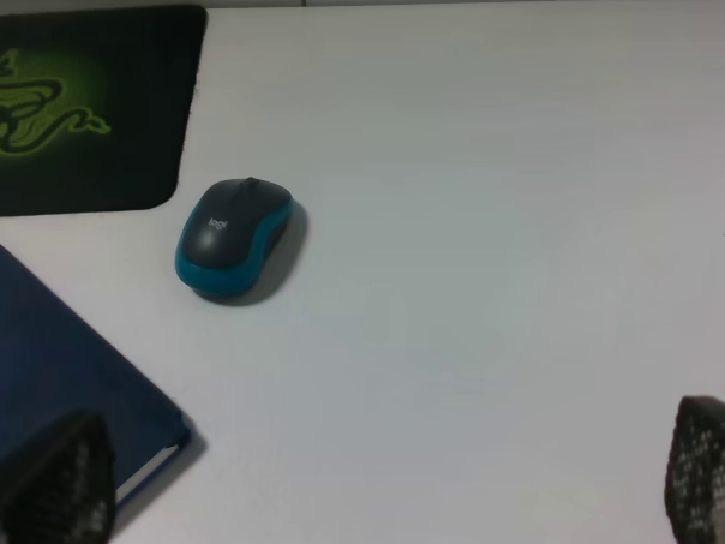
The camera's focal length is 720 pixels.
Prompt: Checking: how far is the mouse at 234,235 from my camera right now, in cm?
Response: The mouse at 234,235 sits about 43 cm away.

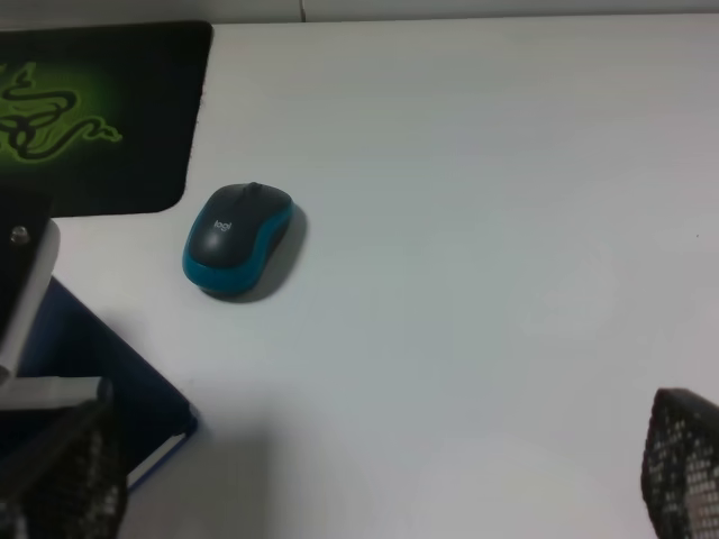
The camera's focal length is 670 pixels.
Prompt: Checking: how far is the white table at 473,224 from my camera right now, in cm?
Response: The white table at 473,224 sits about 47 cm away.

